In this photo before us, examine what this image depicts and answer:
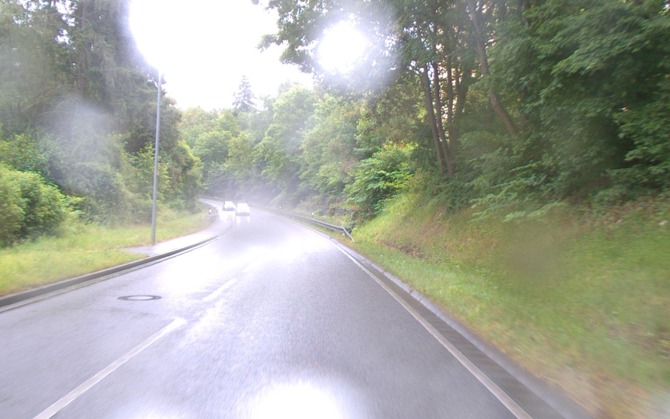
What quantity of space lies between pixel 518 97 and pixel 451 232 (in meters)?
5.51

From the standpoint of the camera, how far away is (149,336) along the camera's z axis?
8668 mm

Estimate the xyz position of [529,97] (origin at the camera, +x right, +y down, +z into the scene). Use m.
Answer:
(5.22, -2.85, 18.78)

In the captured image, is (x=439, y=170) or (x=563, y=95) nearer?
(x=563, y=95)

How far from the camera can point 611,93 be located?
1620 cm

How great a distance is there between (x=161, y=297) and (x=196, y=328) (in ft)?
11.2

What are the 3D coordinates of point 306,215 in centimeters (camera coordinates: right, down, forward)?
(-298, 63, 7185)

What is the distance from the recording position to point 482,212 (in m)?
23.2

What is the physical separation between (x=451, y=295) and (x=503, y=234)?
412 inches

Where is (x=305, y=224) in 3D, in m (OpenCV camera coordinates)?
(-2.75, 1.37, 65.87)

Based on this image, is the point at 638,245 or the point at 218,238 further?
the point at 218,238

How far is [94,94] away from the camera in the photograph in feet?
143

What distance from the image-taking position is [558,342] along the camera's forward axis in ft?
24.8

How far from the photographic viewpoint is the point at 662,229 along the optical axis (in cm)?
1385

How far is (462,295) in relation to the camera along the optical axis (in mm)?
11465

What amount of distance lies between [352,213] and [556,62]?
3012 cm

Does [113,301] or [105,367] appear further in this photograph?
[113,301]

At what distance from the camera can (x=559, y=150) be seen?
59.8ft

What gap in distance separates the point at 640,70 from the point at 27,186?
2006cm

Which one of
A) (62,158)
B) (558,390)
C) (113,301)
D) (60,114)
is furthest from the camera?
(60,114)

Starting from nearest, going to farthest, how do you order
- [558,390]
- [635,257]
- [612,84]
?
[558,390], [635,257], [612,84]

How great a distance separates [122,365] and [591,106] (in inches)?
480

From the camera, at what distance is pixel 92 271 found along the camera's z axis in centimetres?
1590
